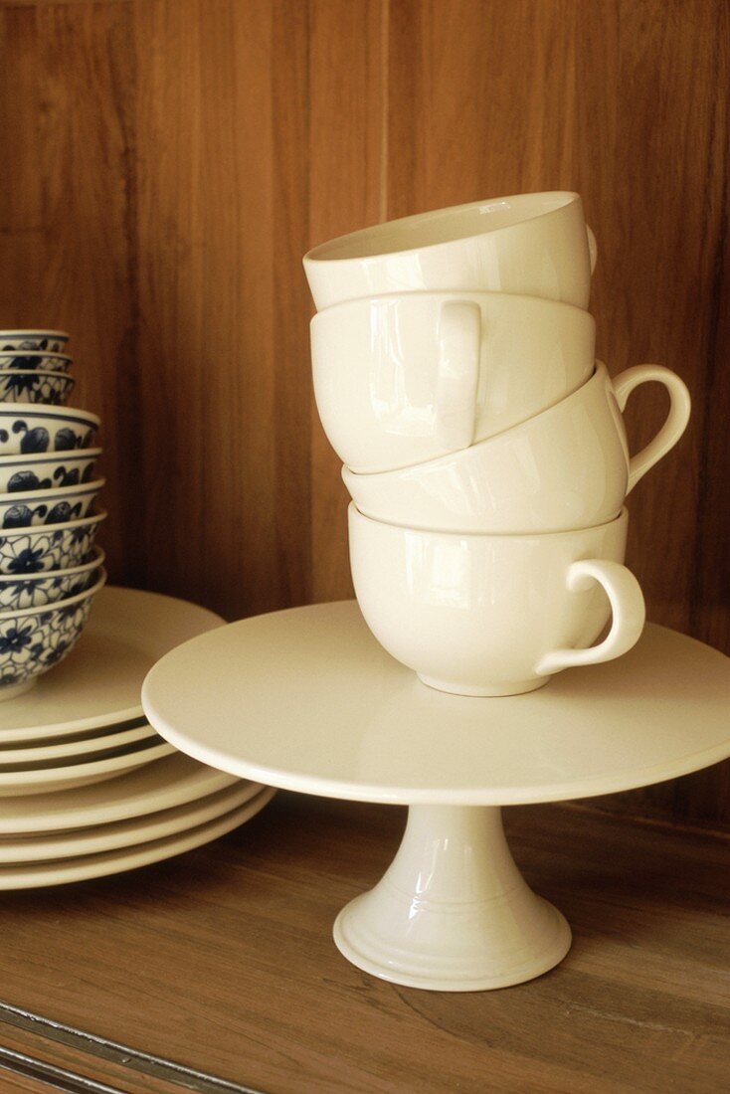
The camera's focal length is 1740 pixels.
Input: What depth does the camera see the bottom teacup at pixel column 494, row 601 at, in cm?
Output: Roughly 61.0 centimetres
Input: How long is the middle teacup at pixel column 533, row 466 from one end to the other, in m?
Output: Roughly 0.118 metres
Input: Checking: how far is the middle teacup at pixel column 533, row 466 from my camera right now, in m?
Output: Roughly 0.600 metres
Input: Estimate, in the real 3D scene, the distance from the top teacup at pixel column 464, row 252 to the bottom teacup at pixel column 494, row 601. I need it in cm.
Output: Roughly 12.1 centimetres
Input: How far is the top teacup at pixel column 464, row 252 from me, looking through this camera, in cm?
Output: Roughly 59.3 centimetres
